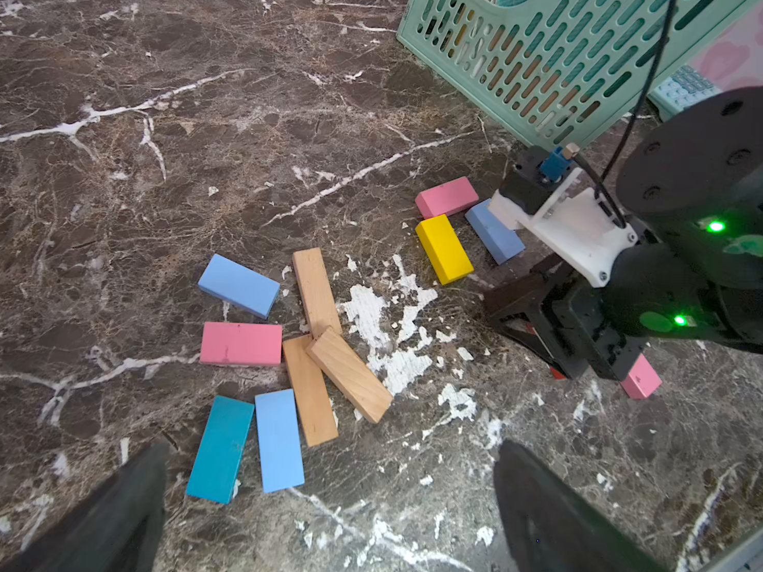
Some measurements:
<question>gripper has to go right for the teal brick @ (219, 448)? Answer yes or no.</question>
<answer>no</answer>
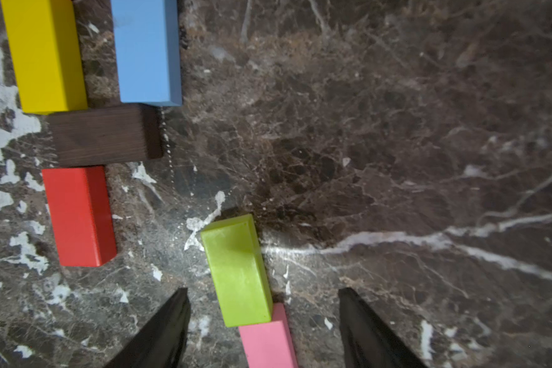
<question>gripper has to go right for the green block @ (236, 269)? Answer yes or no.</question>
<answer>no</answer>
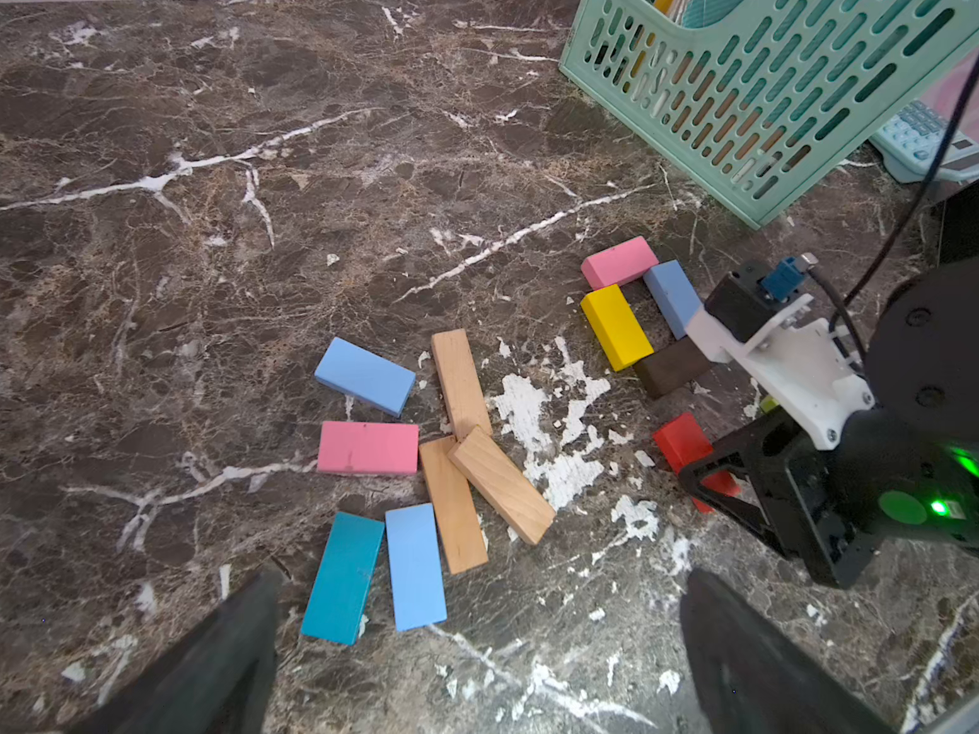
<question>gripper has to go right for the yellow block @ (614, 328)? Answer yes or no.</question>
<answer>yes</answer>
